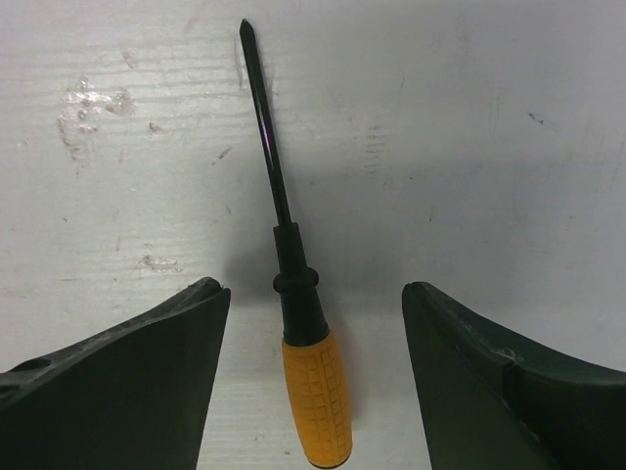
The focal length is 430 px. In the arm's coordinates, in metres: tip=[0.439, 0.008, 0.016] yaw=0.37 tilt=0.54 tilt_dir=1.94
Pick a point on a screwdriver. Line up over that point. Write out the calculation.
Screwdriver: at (314, 371)
Spot straight below the gripper: (312, 286)
Offset right in the image: about 0.000 m
Offset up in the image: about -0.029 m
Image right, in the arm's axes = (cos(yaw), sin(yaw)) = (cos(0.37), sin(0.37)) = (0.932, 0.362)
Image up, in the arm's axes = (-sin(yaw), cos(yaw)) = (-0.362, 0.932)
Move = offset right * image right + offset up * image up = 0.000 * (0.932, 0.362) + (-0.029) * (-0.362, 0.932) = (0.010, -0.027) m
Target = tip + move = (0.439, 0.008) + (0.010, -0.027) = (0.449, -0.019) m
Distance to move = sqrt(0.010^2 + (-0.027)^2) = 0.029 m
Lined up already (within 0.02 m)? 0.029 >= 0.02, so no
